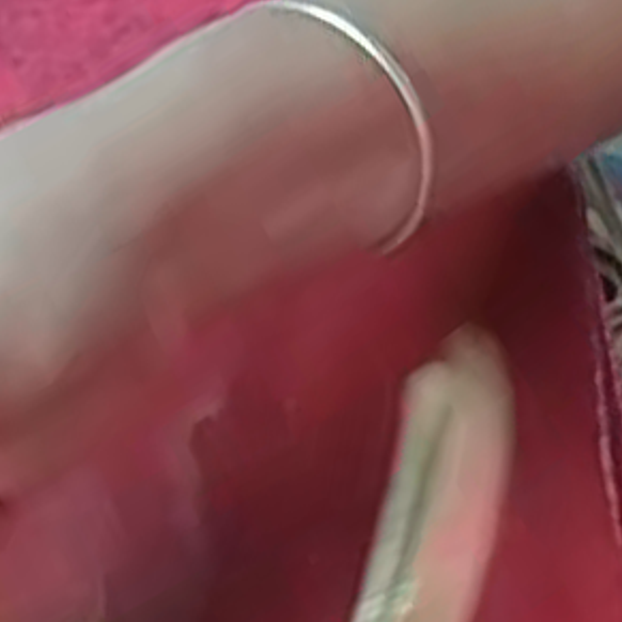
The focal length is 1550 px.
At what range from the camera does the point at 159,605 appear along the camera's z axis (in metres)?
0.337

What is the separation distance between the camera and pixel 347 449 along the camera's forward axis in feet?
1.203

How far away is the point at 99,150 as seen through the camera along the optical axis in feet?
0.847

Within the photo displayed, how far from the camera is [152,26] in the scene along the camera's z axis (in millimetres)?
514

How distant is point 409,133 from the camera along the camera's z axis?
312mm

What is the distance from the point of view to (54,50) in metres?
0.499

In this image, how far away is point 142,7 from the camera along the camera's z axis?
0.519m

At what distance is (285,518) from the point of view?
35.7 cm
